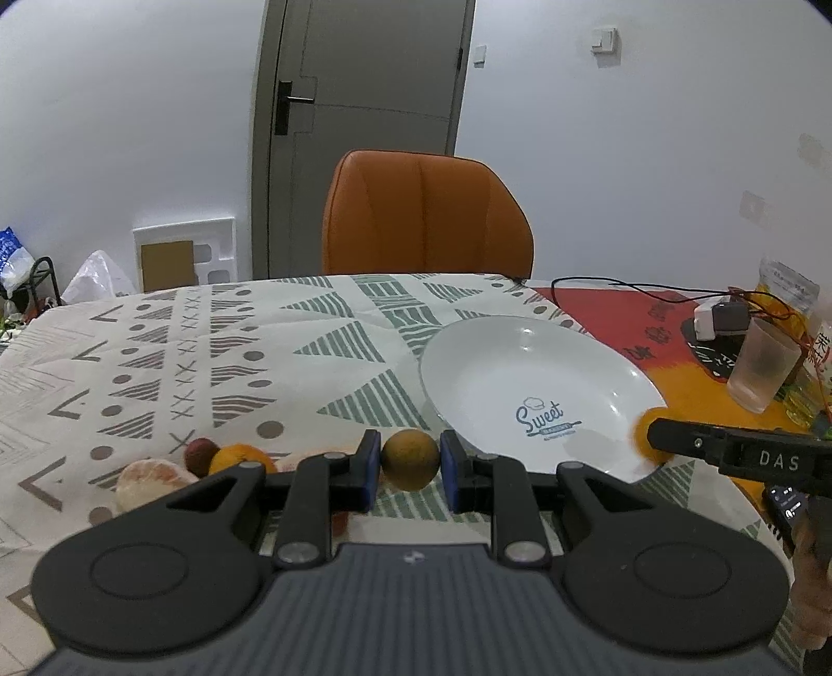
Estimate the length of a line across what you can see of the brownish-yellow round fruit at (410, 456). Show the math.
Actual span ≈ 2.1 cm
Edges: (410, 429), (410, 490)
Span in the image = 490 − 429 = 61 px
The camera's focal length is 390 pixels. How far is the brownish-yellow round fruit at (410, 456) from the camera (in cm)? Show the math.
Distance from the camera = focal length × actual span ÷ span in the image = 390 × 2.1 ÷ 61 = 13.4 cm
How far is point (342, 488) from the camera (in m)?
0.094
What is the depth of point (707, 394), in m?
0.372
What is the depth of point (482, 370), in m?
0.327
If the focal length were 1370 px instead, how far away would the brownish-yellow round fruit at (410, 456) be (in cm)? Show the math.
Distance from the camera = focal length × actual span ÷ span in the image = 1370 × 2.1 ÷ 61 = 47.2 cm
